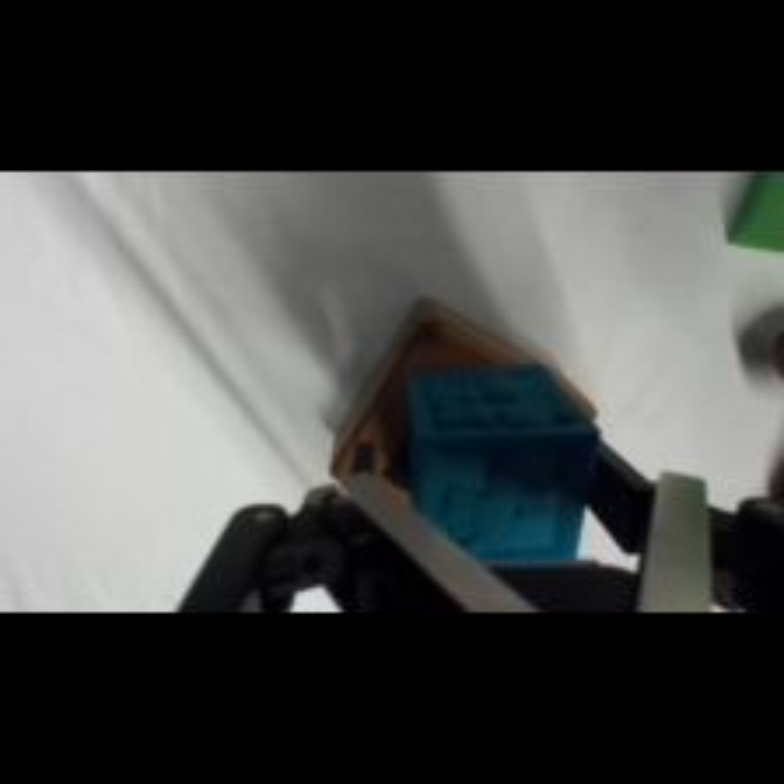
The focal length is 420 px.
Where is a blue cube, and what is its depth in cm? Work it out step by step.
Pixel: (502, 460)
Edge pixels: (414, 463), (593, 463)
Apparent size = 593 - 414 = 179 px
Real size ~ 5.4 cm
Distance from the camera = focal length * real size / apparent size = 420 * 5.4 / 179 = 12.7 cm
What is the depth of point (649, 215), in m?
0.182
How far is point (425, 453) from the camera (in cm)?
12.9
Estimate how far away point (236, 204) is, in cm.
17.8
